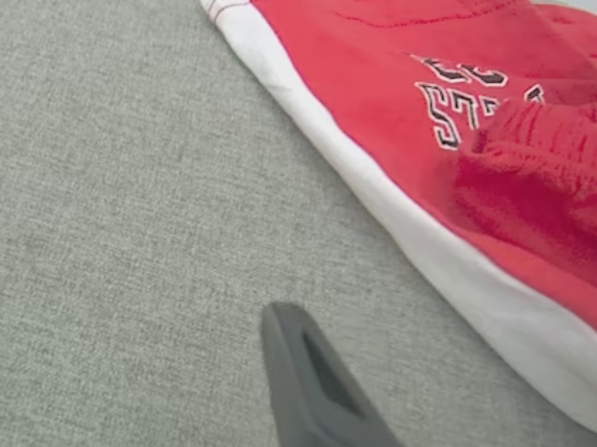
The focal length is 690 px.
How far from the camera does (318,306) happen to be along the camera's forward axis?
0.641 feet

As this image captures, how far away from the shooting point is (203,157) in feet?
0.71

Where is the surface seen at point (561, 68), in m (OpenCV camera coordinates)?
(0.094, -0.056, 0.293)

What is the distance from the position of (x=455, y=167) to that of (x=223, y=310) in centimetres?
8.8

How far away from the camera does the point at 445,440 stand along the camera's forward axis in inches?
7.25

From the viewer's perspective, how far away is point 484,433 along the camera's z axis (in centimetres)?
19.0

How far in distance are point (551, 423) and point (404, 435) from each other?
0.146 ft

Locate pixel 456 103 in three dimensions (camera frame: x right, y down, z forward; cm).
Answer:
(5.1, -3.9, 25.6)

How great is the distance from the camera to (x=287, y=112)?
9.75 inches

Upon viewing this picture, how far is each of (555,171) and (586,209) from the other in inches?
0.50

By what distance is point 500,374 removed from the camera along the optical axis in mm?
204

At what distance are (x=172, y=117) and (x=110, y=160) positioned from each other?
31mm

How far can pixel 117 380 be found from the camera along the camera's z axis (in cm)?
15.9

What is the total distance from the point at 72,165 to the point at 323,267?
0.259ft

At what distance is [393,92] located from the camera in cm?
24.8

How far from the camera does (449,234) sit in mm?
205

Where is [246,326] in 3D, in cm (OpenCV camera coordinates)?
(-1.3, 2.7, 18.3)

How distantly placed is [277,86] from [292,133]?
0.68 inches
